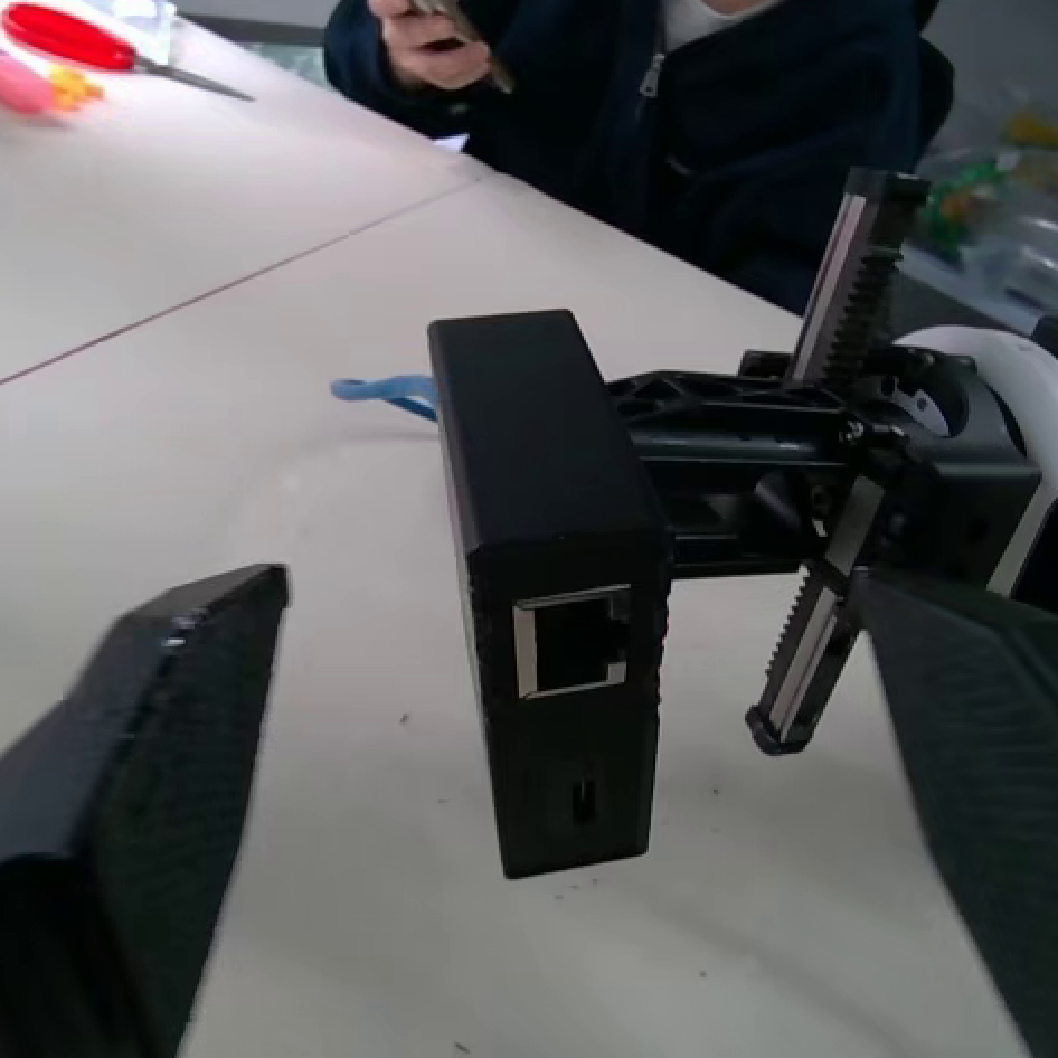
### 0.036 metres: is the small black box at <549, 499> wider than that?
no

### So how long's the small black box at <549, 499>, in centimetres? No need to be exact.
roughly 8 centimetres

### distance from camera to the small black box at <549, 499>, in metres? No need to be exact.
roughly 0.10 metres

